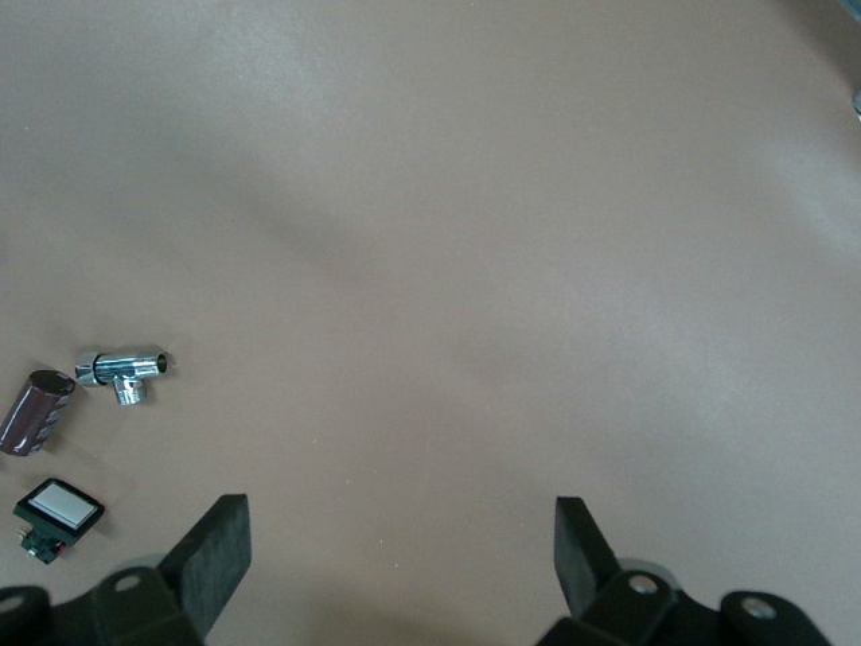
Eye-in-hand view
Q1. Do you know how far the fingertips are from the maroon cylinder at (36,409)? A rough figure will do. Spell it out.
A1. thirty-five centimetres

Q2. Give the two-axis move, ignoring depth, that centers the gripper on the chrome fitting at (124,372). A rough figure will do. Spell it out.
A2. left twenty-two centimetres; up one centimetre

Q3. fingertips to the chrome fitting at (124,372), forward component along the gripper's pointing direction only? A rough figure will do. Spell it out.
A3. twenty-one centimetres

